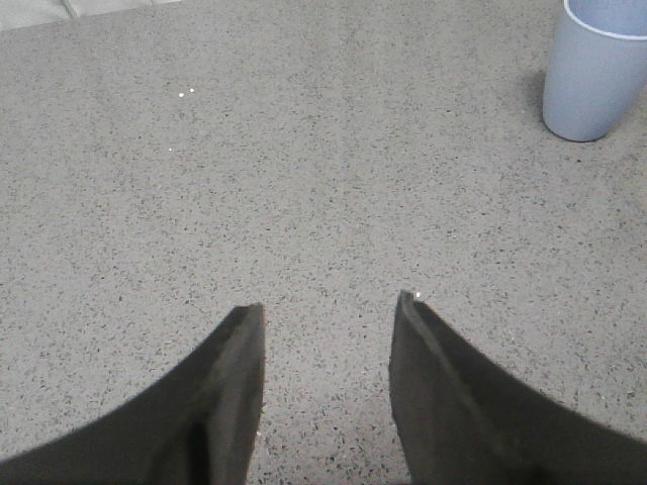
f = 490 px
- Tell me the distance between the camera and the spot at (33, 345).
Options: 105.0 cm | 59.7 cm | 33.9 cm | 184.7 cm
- 33.9 cm
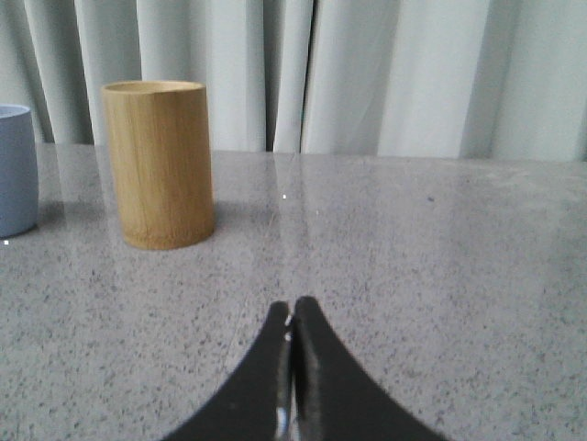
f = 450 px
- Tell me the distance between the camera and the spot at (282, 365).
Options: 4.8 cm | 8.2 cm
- 8.2 cm
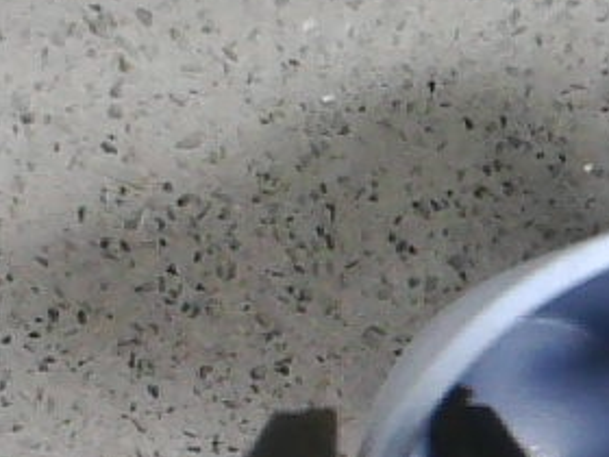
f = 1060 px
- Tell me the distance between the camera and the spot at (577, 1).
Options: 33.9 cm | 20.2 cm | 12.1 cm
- 20.2 cm
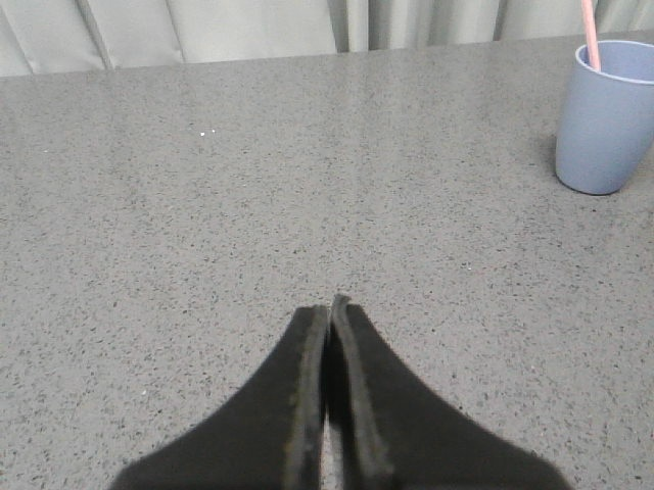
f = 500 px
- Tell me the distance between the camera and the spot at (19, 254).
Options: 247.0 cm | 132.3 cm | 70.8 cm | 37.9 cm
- 37.9 cm
